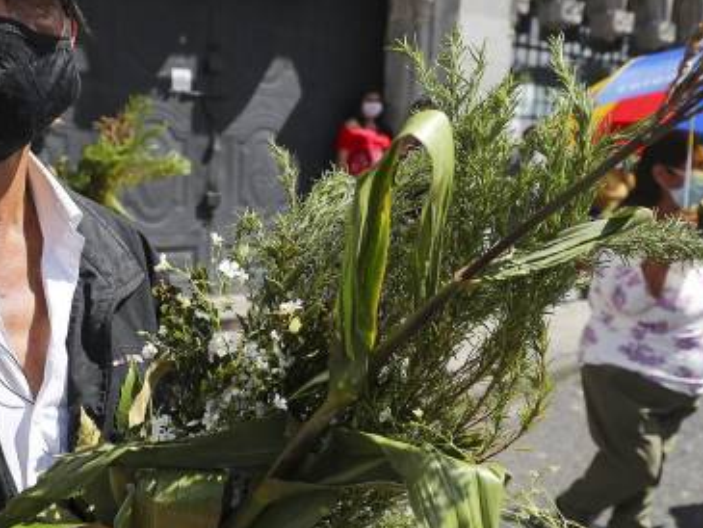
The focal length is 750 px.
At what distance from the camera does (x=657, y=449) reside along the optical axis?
3.84 metres

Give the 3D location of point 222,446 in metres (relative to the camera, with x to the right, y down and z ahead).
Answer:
(-0.18, 0.26, 1.02)

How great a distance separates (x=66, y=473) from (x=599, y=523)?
4.05 meters

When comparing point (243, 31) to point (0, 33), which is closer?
point (0, 33)

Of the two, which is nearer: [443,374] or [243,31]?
[443,374]

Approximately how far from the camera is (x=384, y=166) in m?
0.84

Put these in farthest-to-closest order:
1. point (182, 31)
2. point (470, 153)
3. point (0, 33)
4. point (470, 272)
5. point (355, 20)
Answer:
point (355, 20) > point (182, 31) > point (0, 33) > point (470, 153) > point (470, 272)

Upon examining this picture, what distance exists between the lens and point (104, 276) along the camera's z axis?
145 centimetres

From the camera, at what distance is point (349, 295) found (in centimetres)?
89

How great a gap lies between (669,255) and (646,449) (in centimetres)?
295

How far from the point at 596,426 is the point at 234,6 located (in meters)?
5.73

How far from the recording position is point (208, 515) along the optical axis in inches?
39.8

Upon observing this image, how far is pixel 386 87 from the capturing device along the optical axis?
30.5 ft

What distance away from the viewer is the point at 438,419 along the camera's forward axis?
1.10 m

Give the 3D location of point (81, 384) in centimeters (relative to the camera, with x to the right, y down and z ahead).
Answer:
(-50, 22, 131)

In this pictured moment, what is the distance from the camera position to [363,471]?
0.99 meters

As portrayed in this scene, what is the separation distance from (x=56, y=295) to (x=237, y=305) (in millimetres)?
373

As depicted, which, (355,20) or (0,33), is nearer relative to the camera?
(0,33)

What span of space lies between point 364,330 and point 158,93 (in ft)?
22.6

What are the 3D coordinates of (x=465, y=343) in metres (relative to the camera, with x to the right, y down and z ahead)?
(0.15, 0.11, 1.09)

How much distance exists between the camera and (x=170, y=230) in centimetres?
762

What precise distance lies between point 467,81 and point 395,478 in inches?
22.0

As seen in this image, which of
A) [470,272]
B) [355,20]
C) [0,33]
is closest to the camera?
[470,272]
